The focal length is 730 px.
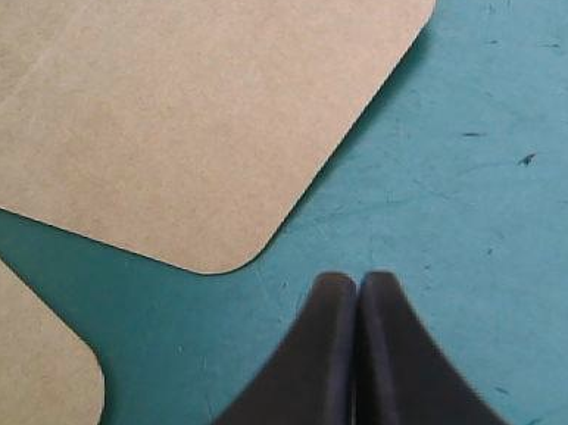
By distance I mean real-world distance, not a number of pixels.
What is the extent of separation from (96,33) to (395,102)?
100 millimetres

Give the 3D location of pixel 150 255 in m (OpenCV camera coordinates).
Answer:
(-0.039, 0.012, 0.221)

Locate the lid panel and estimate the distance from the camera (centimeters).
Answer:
(174, 36), 23.7 centimeters

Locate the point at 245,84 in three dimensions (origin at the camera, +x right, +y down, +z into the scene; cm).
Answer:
(-1.3, -4.1, 23.1)

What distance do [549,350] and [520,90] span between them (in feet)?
0.258

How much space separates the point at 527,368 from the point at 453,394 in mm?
129

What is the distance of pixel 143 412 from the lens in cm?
21.2

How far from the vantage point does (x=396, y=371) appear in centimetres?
8.9

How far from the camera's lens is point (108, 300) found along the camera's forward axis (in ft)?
0.725

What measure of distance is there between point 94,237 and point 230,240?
0.133 ft

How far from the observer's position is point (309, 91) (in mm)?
227

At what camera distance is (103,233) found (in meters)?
0.224

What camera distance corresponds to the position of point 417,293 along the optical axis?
0.210 m

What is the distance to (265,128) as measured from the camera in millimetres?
225

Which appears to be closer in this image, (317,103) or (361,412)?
(361,412)

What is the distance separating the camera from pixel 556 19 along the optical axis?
0.742ft

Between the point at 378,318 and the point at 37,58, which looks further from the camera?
the point at 37,58
